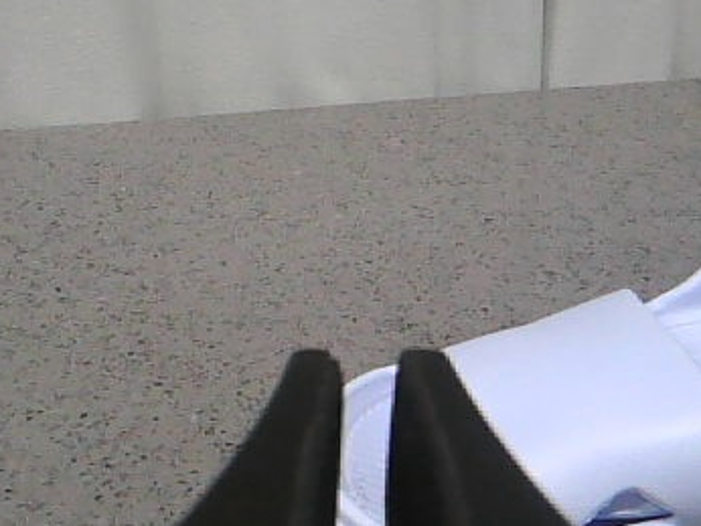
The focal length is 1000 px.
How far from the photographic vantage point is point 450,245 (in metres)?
0.484

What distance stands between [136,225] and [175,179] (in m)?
0.052

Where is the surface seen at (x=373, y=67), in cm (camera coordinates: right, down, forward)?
(1.5, -12.4, 62.4)

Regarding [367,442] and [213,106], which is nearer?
[367,442]

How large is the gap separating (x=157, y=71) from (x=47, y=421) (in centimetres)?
28.0

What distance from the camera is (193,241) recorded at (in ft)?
1.595

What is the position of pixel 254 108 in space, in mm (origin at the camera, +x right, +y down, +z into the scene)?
(-61, -98, 625)

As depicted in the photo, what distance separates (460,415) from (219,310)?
34.7 centimetres

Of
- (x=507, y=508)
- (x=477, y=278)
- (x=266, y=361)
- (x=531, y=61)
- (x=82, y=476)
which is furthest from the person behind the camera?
(x=531, y=61)

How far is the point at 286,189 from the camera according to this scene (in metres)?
0.532

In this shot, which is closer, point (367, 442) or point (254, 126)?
point (367, 442)

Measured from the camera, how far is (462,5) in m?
0.610

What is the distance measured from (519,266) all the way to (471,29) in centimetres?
21.2

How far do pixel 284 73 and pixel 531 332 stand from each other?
325mm

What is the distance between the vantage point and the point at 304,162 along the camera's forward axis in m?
0.559

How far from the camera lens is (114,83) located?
597 mm

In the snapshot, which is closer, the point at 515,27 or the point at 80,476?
the point at 80,476

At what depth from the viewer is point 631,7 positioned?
63.3 centimetres

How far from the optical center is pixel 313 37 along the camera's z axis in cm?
60.6

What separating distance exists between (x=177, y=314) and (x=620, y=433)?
21.1 cm

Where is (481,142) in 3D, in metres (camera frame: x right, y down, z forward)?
(0.077, -0.071, 0.583)

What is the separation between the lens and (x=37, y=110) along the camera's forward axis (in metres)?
0.592

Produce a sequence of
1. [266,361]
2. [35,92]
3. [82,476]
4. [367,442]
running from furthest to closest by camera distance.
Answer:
[35,92]
[266,361]
[82,476]
[367,442]
